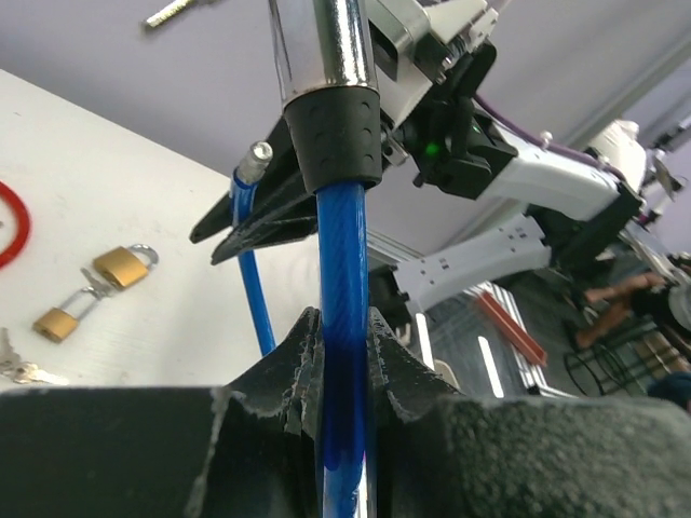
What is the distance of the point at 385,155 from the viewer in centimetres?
25.4

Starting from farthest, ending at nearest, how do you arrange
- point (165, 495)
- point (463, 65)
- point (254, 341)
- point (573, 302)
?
1. point (573, 302)
2. point (254, 341)
3. point (463, 65)
4. point (165, 495)

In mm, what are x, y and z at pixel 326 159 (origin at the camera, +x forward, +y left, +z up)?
(100, 5, 25)

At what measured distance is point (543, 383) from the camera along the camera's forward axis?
92.2cm

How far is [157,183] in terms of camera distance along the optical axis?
0.627m

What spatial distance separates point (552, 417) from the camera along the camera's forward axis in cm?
3.3

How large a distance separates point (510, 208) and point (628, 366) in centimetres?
281.1

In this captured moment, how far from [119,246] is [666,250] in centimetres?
316.6

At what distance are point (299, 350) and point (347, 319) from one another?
0.048ft

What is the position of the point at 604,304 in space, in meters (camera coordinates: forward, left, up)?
(3.024, -1.859, -0.299)

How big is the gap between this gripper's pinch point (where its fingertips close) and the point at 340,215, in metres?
0.054

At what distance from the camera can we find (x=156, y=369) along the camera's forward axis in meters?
0.461

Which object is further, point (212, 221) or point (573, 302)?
point (573, 302)

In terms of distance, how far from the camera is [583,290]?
121.92 inches

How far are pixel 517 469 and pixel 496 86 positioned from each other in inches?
29.98

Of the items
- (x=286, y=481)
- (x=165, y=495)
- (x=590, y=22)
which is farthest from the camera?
(x=590, y=22)

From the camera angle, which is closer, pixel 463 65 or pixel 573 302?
pixel 463 65

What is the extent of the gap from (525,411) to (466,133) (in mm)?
327

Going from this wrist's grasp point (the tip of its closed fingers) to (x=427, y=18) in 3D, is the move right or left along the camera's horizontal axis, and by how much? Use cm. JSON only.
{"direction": "right", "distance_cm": 3.9}

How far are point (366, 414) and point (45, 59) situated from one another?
77.3cm

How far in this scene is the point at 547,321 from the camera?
9.720 ft

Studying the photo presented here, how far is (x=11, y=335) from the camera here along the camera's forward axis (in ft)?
1.316

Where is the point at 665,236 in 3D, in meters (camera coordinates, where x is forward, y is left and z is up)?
(2.816, -2.150, 0.179)

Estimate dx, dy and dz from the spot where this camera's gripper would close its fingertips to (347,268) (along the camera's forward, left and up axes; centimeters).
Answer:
(-4.4, 0.0, 1.7)

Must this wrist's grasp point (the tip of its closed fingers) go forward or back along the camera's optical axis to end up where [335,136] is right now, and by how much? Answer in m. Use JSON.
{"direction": "back", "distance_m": 0.051}

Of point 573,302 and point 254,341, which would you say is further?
point 573,302

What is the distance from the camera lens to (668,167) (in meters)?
2.544
